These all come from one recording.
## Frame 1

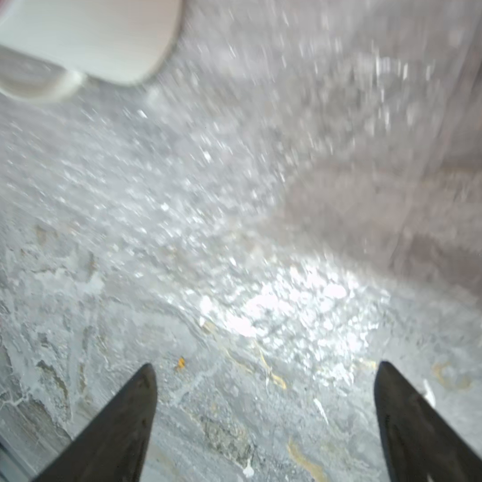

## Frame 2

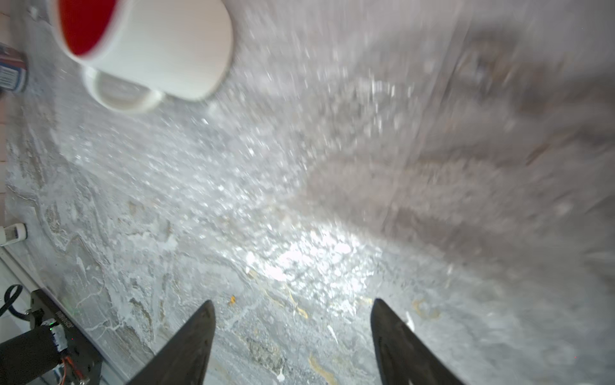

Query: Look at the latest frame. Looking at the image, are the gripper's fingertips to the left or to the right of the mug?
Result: right
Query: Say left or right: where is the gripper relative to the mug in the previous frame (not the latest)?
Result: right
